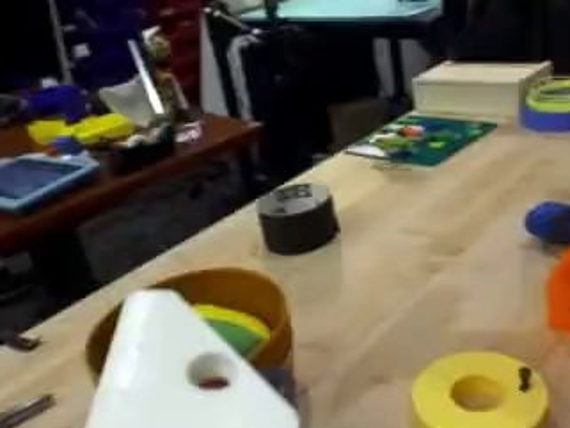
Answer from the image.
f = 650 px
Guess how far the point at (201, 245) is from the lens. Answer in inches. 30.4 inches.
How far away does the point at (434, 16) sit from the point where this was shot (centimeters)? 187.7 centimeters.
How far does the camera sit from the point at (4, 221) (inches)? 51.7 inches.
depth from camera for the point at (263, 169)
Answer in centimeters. 301.9 centimeters.
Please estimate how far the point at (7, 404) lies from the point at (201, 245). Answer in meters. 0.281 meters.
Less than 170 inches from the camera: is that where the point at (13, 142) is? Yep.
